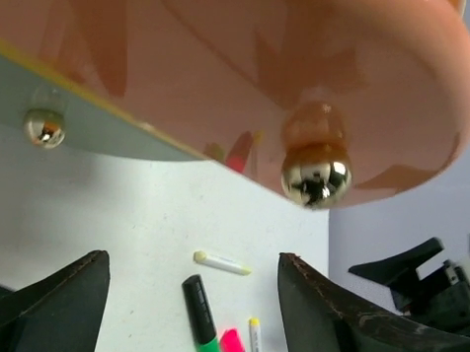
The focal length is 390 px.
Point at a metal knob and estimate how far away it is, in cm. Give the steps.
Pixel: (42, 124)
Opposite edges: (24, 129), (63, 129)
Size in the image = 63 - 24 = 39 px
Physical size: about 2.1 cm
Distance = focal length * physical size / size in the image = 390 * 2.1 / 39 = 21.0 cm
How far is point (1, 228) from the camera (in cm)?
25.2
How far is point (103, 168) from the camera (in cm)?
32.8
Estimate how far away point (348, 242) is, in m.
0.898
